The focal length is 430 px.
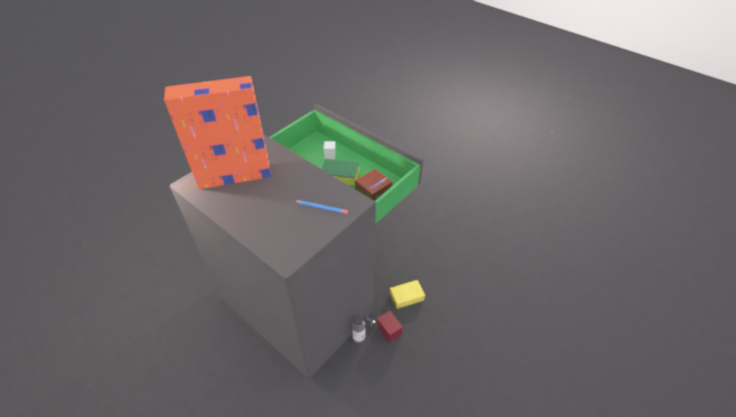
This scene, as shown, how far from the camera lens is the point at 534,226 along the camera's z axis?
1860 mm

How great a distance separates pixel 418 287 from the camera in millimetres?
1602

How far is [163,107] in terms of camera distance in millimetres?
2447

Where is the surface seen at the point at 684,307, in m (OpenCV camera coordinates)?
(1.164, 0.362, 1.596)

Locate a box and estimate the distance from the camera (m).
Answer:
(373,184), 1.292 m

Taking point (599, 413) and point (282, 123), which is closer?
point (599, 413)

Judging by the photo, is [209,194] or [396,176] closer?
[209,194]

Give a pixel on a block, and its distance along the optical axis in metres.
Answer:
(390, 327), 1.466 metres

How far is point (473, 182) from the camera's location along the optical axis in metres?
2.046

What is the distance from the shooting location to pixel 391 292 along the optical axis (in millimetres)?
1598

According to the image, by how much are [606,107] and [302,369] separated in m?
2.202

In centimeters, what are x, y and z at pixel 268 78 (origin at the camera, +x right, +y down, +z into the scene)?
(-61.0, -79.7, 266.5)

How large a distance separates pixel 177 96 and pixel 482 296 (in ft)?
3.989

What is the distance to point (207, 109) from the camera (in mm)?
1024

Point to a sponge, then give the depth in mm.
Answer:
(407, 294), 1579 mm

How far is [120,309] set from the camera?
5.156 feet

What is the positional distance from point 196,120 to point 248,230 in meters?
0.292

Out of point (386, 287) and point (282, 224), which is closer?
point (282, 224)

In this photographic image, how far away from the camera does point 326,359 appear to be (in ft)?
4.732

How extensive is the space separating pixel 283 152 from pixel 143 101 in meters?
1.639
